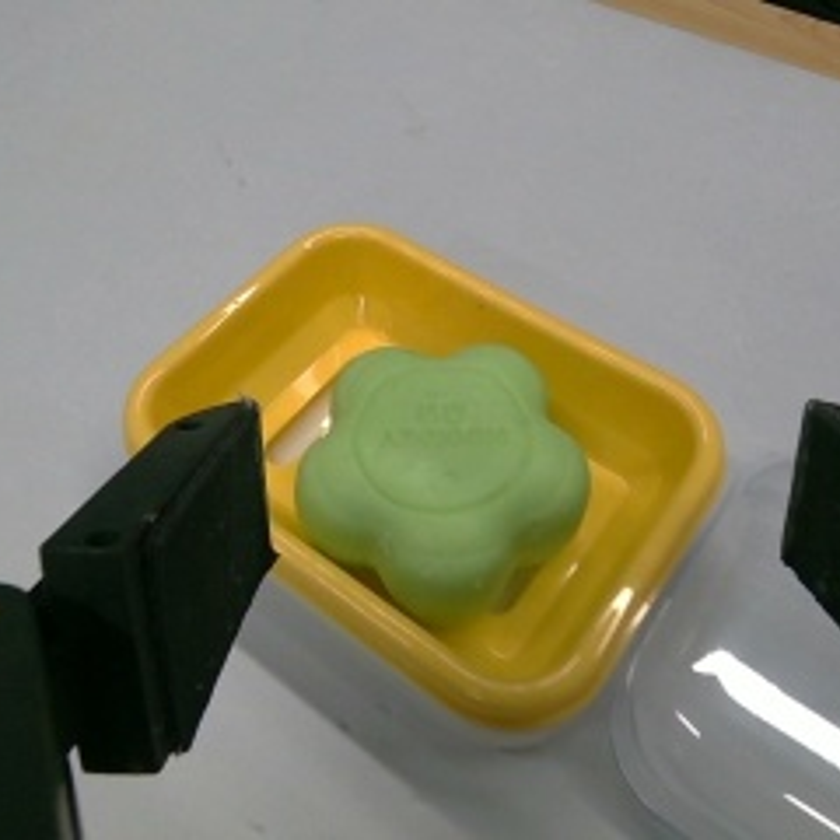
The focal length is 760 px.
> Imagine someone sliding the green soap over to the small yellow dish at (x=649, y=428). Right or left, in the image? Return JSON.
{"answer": "right"}
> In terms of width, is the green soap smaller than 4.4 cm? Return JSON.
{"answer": false}
